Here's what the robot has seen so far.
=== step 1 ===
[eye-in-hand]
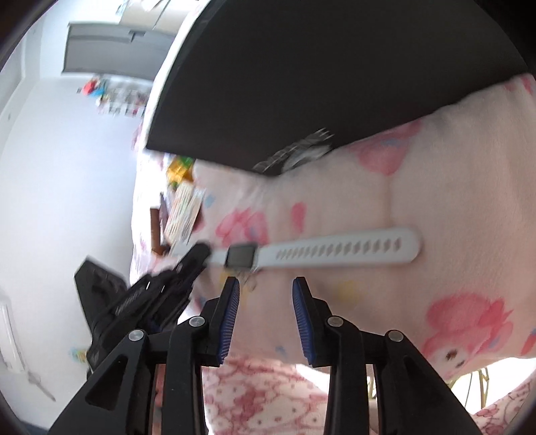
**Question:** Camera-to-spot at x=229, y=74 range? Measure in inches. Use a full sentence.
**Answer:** Along the camera's viewing axis, the spot at x=229, y=74 is 2.7 inches out.

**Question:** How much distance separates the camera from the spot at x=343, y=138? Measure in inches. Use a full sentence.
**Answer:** From the look of it, the spot at x=343, y=138 is 4.6 inches from the camera.

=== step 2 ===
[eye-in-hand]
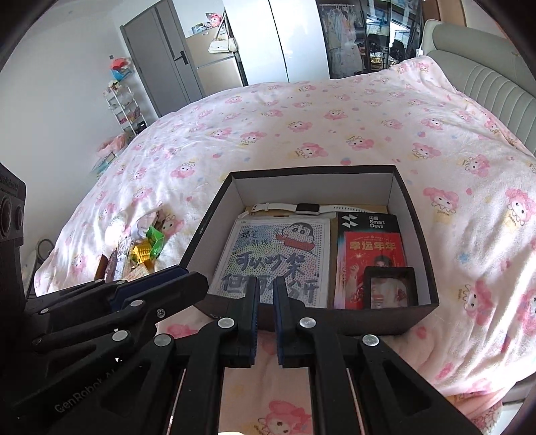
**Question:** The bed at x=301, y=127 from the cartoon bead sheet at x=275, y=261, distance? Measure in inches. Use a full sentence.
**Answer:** In the real scene, the bed at x=301, y=127 and the cartoon bead sheet at x=275, y=261 are separated by 19.4 inches, point to point.

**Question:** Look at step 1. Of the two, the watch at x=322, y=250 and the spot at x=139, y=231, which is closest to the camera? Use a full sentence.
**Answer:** When the watch at x=322, y=250 and the spot at x=139, y=231 are compared by distance to the camera, the closer is the watch at x=322, y=250.

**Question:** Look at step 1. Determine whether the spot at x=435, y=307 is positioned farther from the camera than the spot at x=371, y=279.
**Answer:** no

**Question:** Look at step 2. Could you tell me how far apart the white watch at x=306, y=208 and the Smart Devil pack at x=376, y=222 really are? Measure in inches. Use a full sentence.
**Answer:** The direct distance between the white watch at x=306, y=208 and the Smart Devil pack at x=376, y=222 works out to 5.0 inches.

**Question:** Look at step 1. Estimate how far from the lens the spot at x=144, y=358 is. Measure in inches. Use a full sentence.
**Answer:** The image puts the spot at x=144, y=358 at a depth of 2.0 inches.

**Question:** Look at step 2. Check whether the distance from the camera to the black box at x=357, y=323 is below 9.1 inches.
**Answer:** yes

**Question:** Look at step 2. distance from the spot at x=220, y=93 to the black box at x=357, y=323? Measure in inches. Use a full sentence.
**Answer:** A string stretched from the spot at x=220, y=93 to the black box at x=357, y=323 would measure 52.5 inches.

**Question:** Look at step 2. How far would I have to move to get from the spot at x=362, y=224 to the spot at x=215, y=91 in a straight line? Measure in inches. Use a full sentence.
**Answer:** The distance of the spot at x=362, y=224 from the spot at x=215, y=91 is about 85.6 inches.

